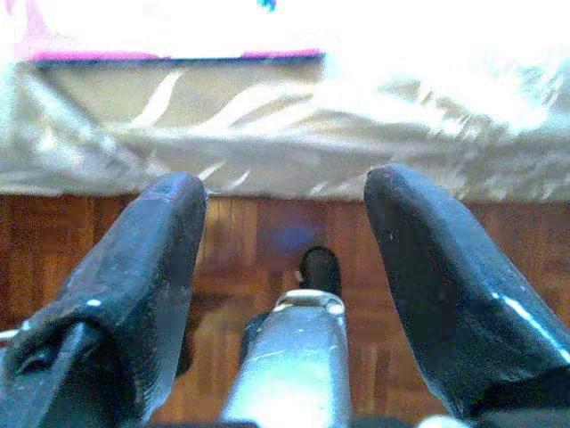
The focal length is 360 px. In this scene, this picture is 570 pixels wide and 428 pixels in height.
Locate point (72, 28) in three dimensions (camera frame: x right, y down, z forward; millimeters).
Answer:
(-152, -134, 258)

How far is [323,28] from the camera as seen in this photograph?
0.245m

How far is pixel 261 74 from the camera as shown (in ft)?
0.850

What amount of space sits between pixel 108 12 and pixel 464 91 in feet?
0.860

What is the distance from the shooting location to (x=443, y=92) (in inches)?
10.03

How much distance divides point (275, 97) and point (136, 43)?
0.352ft

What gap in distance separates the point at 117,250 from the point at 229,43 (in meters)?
0.225

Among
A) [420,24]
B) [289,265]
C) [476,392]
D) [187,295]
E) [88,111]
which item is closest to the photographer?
[476,392]

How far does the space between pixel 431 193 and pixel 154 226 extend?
0.185 ft

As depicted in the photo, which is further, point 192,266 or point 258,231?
point 258,231

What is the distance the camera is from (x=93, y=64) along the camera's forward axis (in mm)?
266

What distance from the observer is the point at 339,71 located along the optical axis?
253 millimetres

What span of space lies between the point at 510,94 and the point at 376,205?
0.744 feet

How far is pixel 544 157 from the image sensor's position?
0.968 feet

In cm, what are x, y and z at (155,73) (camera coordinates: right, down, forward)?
(-9.5, -10.3, 26.6)

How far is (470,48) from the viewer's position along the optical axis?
0.239 metres

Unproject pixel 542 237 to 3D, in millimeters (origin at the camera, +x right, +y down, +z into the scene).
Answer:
(486, 49, 651)

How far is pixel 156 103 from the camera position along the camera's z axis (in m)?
0.280

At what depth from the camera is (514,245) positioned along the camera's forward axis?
65.6cm

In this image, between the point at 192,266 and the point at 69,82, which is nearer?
the point at 192,266

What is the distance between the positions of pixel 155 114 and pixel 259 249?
1.445 ft

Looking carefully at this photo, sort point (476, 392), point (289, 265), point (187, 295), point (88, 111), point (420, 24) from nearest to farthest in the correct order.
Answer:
point (476, 392), point (187, 295), point (420, 24), point (88, 111), point (289, 265)

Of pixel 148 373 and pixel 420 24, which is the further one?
pixel 420 24
